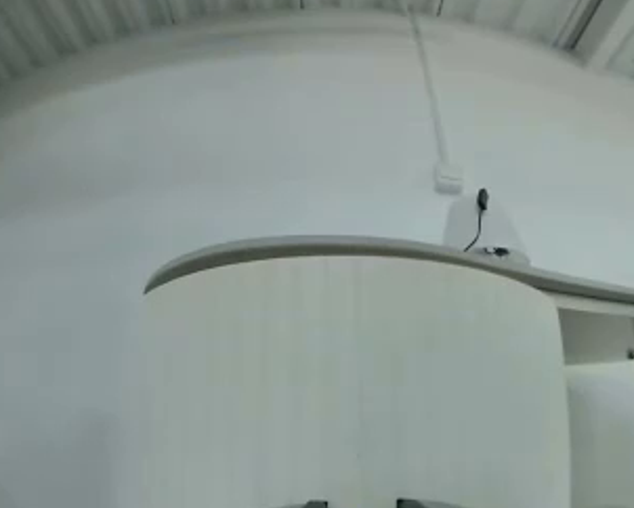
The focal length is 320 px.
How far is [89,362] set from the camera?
0.812m

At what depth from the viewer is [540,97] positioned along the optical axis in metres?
1.268

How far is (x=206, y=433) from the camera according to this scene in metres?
0.119

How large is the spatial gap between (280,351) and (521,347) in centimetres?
11.4

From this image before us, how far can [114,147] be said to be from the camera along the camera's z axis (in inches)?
48.17

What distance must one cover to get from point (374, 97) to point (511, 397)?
1.313 metres

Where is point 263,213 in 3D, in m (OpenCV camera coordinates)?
(-0.160, -0.124, 0.986)

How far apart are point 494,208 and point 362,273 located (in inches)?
26.60

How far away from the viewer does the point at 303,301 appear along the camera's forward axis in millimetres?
135

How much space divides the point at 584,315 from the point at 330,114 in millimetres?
1114

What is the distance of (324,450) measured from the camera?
0.353ft

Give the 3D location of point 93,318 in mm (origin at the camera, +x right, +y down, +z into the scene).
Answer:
(-680, 154, 876)

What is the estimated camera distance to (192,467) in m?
0.115

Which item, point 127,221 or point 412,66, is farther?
point 412,66

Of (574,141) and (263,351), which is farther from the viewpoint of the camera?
(574,141)

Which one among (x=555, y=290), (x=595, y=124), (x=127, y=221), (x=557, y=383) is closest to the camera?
(x=557, y=383)

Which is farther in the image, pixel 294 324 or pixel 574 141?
pixel 574 141

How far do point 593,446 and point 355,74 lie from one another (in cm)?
158.5

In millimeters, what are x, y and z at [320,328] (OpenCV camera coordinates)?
(1, 30, 129)

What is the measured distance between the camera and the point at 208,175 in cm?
108.4

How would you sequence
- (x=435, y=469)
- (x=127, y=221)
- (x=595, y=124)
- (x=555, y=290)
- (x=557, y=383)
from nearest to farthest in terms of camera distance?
1. (x=435, y=469)
2. (x=557, y=383)
3. (x=555, y=290)
4. (x=127, y=221)
5. (x=595, y=124)

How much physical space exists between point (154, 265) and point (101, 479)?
2.048 feet

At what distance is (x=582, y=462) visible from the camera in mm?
545
